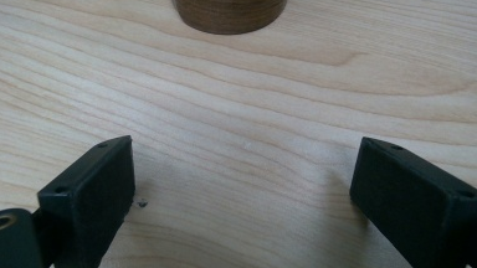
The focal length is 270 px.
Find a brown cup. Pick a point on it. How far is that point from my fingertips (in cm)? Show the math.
Where the fingertips would meet: pixel (237, 155), depth ≈ 11.2 cm
Brown cup: pixel (219, 13), depth ≈ 12.8 cm
Forward = object depth − fingertip depth = 12.8 − 11.2 = 1.6 cm
Right of the fingertips ≈ -0.7 cm
Down from the fingertips ≈ -6.7 cm
Distance = √(forward² + right² + down²) = √(1.6² + (-0.7)² + (-6.7)²) = 6.9 cm
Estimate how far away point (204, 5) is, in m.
0.13
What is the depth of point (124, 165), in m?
0.08
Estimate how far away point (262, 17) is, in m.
0.14
